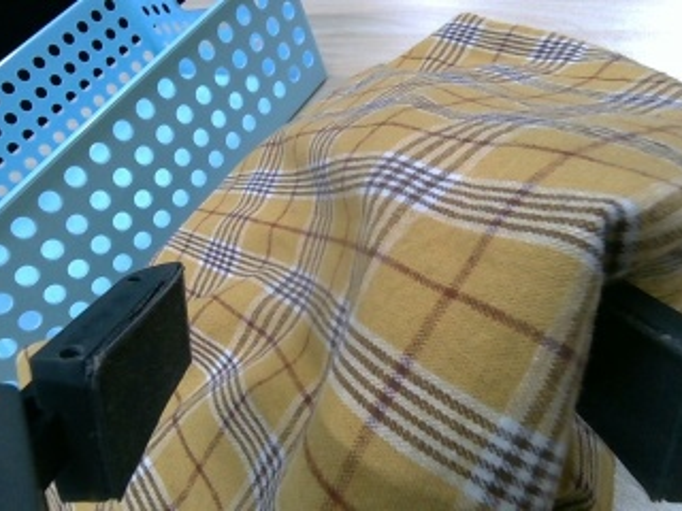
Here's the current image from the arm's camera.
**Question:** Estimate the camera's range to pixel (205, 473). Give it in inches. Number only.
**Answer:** 4.0

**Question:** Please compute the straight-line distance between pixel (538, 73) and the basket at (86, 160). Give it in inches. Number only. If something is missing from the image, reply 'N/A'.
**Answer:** 7.4

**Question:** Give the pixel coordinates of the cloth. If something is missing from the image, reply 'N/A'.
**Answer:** (467, 213)

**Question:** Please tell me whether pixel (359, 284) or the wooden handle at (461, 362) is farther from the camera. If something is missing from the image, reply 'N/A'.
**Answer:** N/A

